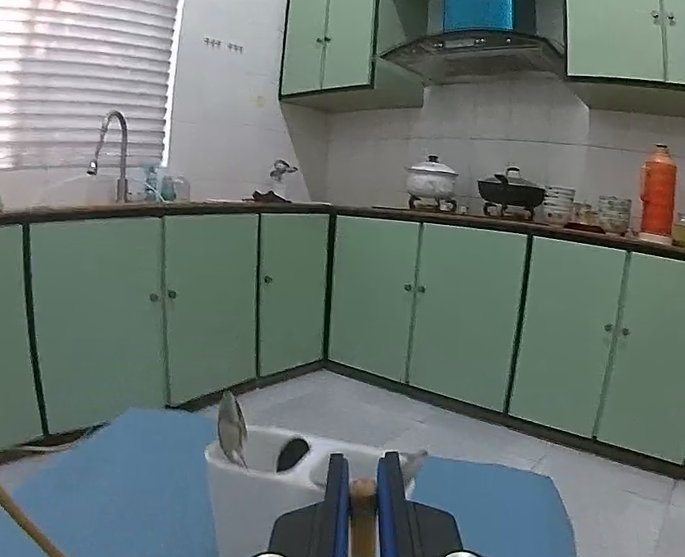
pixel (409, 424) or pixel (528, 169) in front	pixel (409, 424)
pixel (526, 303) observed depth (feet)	5.8
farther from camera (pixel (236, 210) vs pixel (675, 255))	pixel (236, 210)
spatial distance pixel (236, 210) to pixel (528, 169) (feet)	4.4
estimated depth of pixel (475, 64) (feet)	7.0
